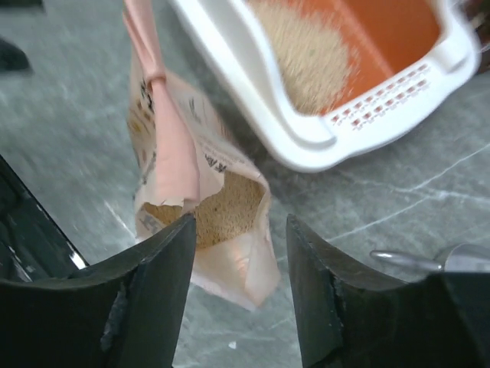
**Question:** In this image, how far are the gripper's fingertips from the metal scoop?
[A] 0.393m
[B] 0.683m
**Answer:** [A]

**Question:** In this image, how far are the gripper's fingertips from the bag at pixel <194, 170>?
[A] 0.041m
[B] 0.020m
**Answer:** [A]

